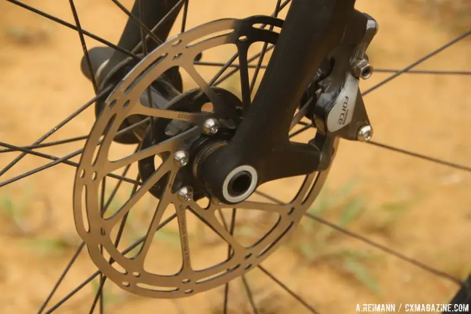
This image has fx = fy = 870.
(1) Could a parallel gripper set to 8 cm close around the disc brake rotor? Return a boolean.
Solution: False
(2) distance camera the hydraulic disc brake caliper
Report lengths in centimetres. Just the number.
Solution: 45.6
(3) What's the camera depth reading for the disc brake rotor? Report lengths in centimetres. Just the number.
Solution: 45.2
